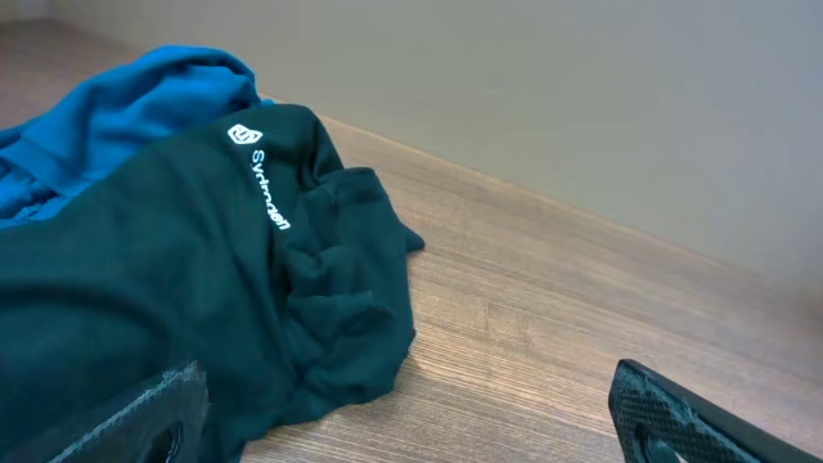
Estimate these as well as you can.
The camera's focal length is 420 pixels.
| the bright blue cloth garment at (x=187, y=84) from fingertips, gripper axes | 17 centimeters to the left, 3 centimeters up, 26 centimeters forward. |
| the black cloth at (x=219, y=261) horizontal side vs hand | Left. |
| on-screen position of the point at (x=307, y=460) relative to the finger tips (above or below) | Below. |
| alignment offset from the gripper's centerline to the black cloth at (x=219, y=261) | 11 centimeters to the left, 4 centimeters down. |
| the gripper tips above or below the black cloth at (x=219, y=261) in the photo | Below. |
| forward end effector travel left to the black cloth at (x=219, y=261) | 13 centimeters. |
